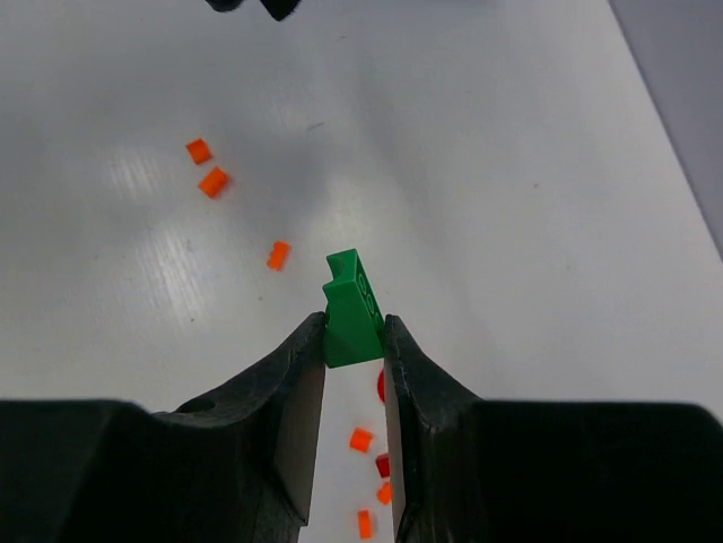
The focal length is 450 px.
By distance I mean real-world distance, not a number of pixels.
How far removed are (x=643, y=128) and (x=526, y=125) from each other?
4.68 inches

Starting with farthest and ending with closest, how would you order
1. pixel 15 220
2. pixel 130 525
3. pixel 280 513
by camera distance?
pixel 15 220 > pixel 280 513 > pixel 130 525

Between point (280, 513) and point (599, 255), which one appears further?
point (599, 255)

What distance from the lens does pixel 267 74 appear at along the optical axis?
0.400 m

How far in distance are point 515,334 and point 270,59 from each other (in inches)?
13.12

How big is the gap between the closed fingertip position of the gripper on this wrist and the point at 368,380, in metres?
0.246

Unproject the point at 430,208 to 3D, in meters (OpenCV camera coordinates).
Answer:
(0.055, -0.055, 0.402)

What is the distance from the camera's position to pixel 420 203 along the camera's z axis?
40.1cm

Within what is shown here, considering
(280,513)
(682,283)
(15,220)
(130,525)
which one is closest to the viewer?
(130,525)

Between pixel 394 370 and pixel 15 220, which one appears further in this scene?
pixel 15 220

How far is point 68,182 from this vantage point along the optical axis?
37.6cm

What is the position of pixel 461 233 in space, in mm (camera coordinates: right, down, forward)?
(82, -32, 402)

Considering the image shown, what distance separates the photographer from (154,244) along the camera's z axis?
378 millimetres

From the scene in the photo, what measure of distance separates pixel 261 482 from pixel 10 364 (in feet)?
1.340

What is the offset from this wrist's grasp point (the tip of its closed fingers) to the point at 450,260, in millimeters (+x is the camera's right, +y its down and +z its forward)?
(77, -26, 249)

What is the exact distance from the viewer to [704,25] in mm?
364

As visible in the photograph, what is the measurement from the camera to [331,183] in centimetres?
39.6

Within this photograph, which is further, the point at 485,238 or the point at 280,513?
the point at 485,238

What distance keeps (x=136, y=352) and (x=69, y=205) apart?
138 mm

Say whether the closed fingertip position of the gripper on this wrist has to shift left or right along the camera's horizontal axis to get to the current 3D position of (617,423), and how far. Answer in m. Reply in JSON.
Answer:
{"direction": "right", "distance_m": 0.024}

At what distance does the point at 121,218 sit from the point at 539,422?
415 millimetres

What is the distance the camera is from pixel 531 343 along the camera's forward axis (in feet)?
1.307

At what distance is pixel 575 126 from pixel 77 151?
453 millimetres

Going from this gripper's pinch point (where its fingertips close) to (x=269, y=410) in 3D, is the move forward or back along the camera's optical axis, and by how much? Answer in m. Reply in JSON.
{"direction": "back", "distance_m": 0.076}

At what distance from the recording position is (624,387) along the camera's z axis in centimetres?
40.3

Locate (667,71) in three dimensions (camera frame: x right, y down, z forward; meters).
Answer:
(0.277, -0.184, 0.409)

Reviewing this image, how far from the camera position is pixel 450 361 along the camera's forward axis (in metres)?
0.391
